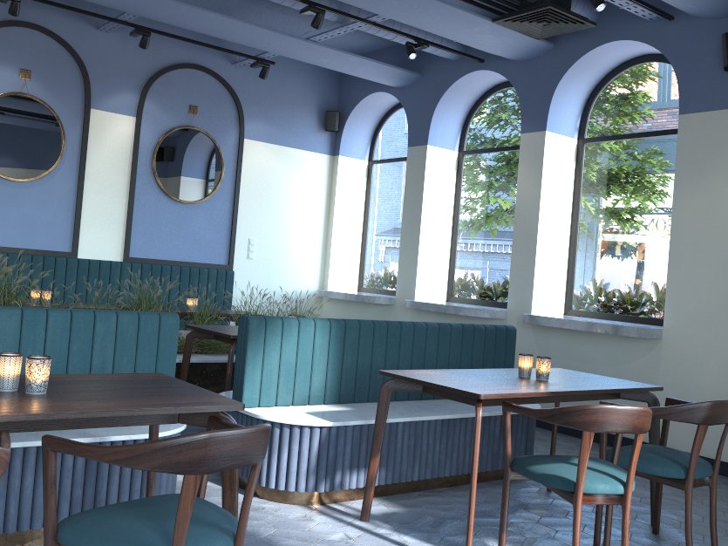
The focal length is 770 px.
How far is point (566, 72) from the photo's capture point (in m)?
6.97

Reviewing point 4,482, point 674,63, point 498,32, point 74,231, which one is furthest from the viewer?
point 74,231

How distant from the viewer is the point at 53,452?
2118 millimetres

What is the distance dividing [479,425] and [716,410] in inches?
43.9

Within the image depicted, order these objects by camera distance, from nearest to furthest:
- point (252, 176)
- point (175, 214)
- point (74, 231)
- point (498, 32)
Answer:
point (498, 32), point (74, 231), point (175, 214), point (252, 176)

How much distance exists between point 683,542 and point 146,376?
112 inches

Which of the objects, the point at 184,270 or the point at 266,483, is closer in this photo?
the point at 266,483

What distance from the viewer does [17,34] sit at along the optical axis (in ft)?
24.0

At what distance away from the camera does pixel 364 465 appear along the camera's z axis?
420cm

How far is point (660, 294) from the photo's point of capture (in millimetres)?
6662

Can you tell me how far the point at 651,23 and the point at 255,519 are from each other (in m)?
5.02

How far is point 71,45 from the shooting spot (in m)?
7.64

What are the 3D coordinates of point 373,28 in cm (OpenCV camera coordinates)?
(9, -232, 729)

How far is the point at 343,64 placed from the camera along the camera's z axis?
804cm

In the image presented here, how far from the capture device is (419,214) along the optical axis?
27.5ft

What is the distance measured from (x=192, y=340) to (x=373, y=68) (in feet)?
12.9

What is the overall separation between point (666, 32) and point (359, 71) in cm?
321

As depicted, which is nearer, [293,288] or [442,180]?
[442,180]

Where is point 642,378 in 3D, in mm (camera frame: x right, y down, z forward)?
(2207, 840, 6199)

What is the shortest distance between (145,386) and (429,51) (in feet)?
19.2

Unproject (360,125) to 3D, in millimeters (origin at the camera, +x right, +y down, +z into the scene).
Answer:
(-44, -1858, 9682)

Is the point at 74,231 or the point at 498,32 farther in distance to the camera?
the point at 74,231

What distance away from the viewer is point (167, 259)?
27.5 feet
